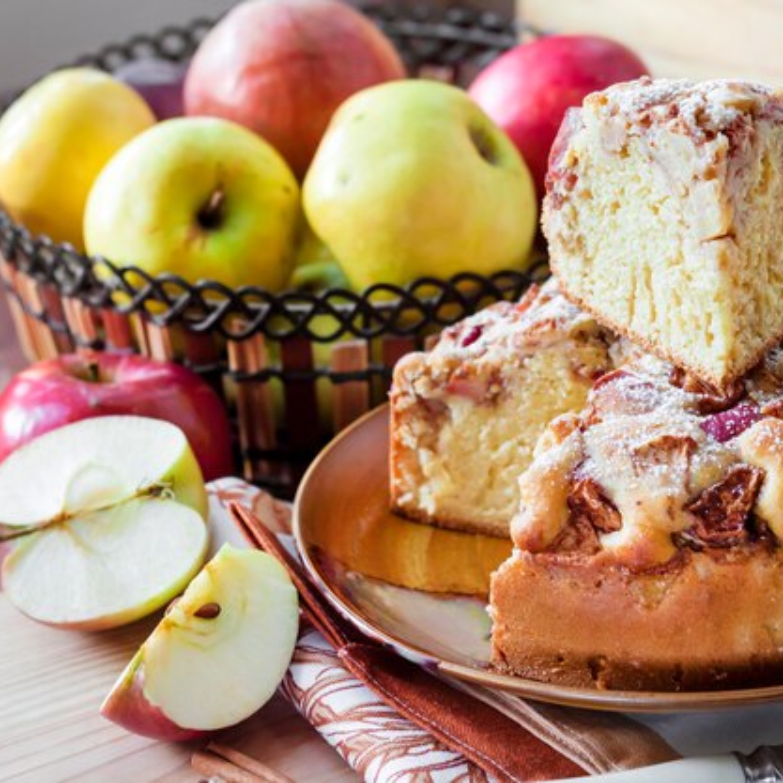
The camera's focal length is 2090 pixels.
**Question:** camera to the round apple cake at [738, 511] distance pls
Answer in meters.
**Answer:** 0.622 meters

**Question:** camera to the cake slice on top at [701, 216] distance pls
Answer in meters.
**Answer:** 0.655 meters

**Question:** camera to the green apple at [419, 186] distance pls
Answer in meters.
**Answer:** 0.790 meters

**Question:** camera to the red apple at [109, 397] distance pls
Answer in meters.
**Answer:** 0.781 meters

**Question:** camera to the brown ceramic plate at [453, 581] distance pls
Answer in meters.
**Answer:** 0.711 meters

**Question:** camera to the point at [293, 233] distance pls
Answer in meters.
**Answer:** 0.834 meters

